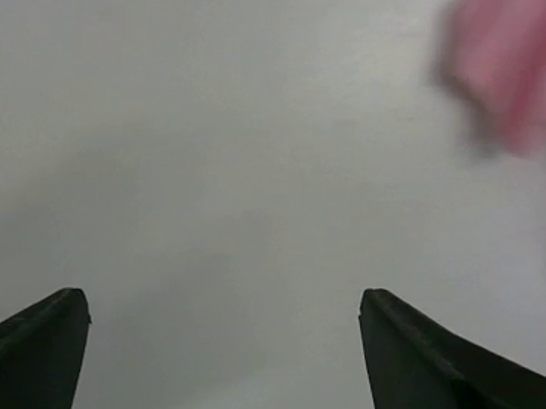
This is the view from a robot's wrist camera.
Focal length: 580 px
Question: Which is at less depth: the spot at x=408, y=366 or the spot at x=439, y=316?
Answer: The spot at x=408, y=366 sits closer.

Question: Camera distance of the spot at x=533, y=286? No need to be exact.
Answer: I'd estimate 12 in.

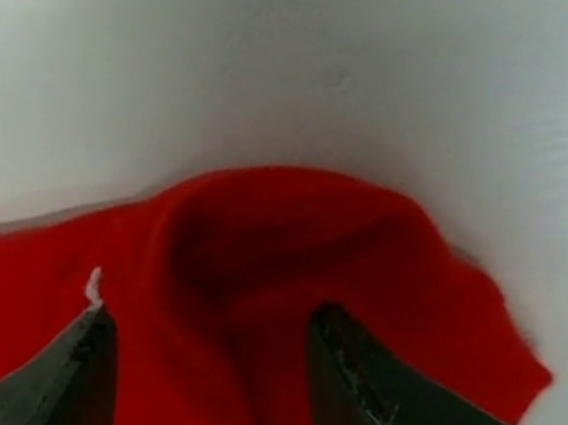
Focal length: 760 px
Question: Which is at less depth: the spot at x=210, y=77 or the spot at x=39, y=197?
Answer: The spot at x=210, y=77 sits closer.

Question: Camera distance of the spot at x=214, y=337? No need to be exact.
Answer: I'd estimate 7 in.

